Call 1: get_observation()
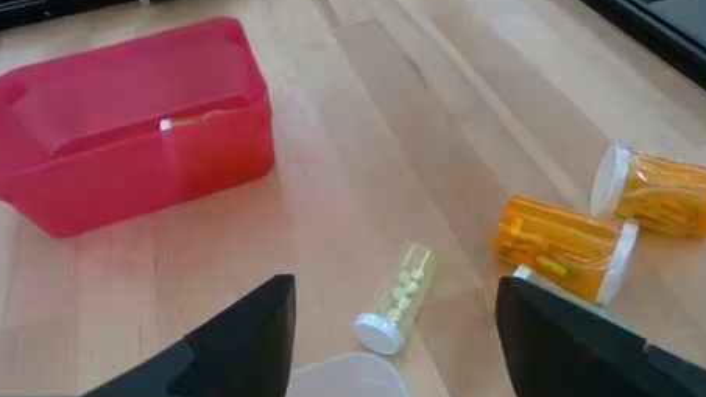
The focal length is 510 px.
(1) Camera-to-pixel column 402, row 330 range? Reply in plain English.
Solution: Around 26 cm.
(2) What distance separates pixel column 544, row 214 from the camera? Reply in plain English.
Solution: Around 29 cm.
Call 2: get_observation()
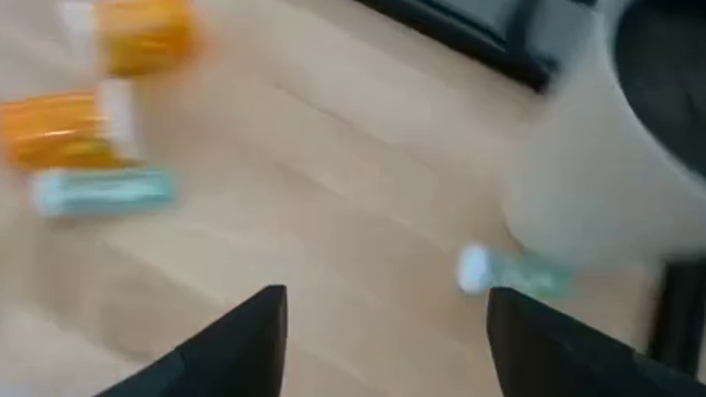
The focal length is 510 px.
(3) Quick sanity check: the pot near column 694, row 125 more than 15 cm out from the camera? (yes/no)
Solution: Yes.
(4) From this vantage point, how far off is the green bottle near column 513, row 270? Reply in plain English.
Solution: Close to 30 cm.
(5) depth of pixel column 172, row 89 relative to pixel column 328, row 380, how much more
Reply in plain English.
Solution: Around 6 cm deeper.
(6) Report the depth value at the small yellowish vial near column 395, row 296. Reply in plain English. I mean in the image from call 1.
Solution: It's 28 cm away.
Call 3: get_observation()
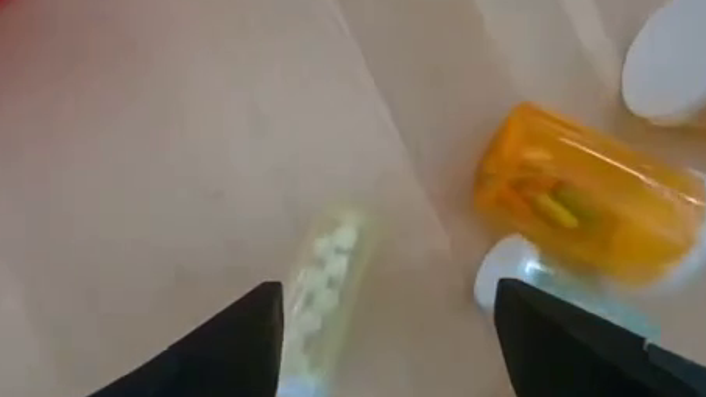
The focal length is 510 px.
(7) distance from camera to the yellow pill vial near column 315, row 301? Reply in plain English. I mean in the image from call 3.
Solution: About 17 cm from the camera.
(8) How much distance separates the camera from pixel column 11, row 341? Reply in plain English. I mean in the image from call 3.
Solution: It's roughly 16 cm from the lens.
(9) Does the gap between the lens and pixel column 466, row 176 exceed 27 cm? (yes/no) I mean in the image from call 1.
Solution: Yes.
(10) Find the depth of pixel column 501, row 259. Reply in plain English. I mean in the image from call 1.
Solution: Approximately 31 cm.
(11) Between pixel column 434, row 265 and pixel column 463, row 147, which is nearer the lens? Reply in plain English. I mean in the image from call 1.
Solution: Pixel column 434, row 265 is nearer.
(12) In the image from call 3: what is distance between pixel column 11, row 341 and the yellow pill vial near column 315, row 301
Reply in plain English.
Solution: About 10 cm, straight-line.
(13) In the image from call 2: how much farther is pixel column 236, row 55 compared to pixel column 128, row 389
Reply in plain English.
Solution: Around 28 cm deeper.
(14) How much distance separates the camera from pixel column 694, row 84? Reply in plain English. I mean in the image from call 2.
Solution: Approximately 21 cm.
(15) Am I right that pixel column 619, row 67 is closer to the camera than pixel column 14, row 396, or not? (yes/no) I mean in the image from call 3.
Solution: No.
